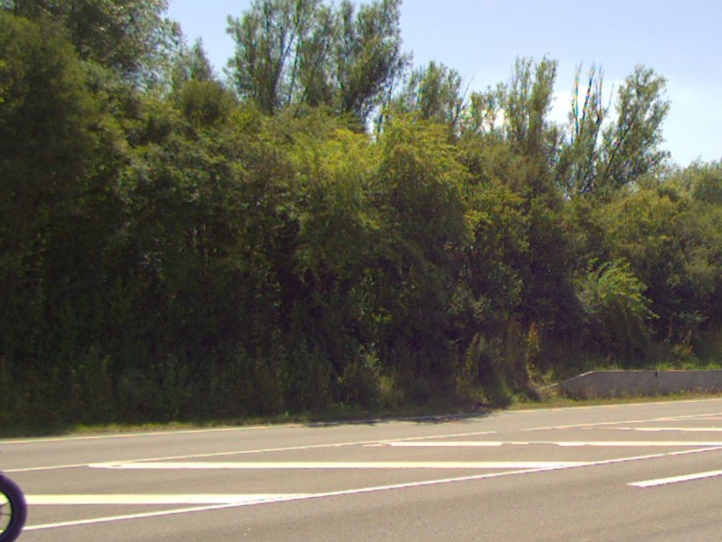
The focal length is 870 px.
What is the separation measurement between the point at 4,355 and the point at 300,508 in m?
12.4

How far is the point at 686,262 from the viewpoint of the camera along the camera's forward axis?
30974mm

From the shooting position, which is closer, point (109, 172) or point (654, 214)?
point (109, 172)

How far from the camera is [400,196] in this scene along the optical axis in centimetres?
2239

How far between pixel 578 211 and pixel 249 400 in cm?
1555

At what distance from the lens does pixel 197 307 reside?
20774mm

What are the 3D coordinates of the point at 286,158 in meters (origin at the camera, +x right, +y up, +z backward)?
(-1.63, 2.49, -21.33)

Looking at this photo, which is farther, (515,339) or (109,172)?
(515,339)

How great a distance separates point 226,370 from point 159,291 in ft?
9.89

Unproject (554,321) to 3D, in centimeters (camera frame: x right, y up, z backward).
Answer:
(608, -149, -2692)

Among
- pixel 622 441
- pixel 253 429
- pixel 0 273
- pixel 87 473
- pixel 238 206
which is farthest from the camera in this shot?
pixel 238 206

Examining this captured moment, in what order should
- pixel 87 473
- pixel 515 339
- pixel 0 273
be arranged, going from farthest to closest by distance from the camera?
pixel 515 339 → pixel 0 273 → pixel 87 473

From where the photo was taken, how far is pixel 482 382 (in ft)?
77.0

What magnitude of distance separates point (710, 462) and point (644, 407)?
9222mm

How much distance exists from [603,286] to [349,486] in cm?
2071

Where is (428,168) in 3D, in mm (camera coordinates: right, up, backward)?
(1634, 2330, -21053)

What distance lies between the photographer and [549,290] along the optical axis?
27157 mm

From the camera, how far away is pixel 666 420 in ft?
51.1

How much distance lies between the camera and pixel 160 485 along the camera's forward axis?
9.46 m

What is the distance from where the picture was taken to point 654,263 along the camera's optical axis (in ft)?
101

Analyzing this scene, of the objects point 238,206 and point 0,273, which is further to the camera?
point 238,206

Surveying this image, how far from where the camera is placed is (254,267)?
22.5 m

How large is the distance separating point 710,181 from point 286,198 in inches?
1603
